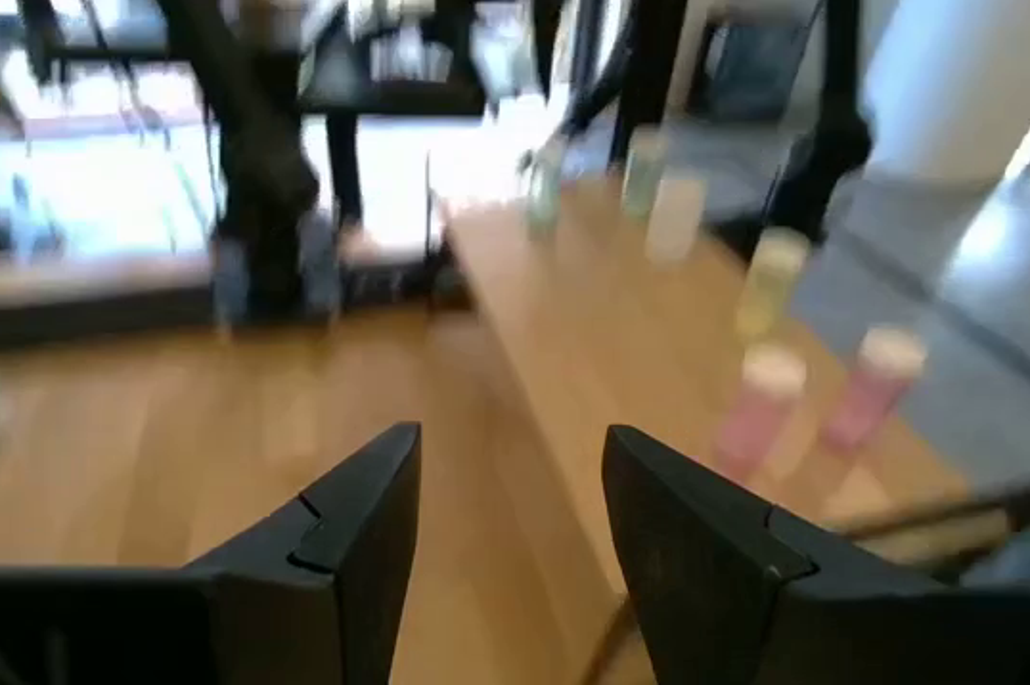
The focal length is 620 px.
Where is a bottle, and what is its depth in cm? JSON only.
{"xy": [889, 368], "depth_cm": 28.3}
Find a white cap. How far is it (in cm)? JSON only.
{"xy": [774, 368], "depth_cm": 27.8}
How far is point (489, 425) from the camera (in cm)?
53.0
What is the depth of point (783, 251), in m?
0.35
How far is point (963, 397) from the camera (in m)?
1.79
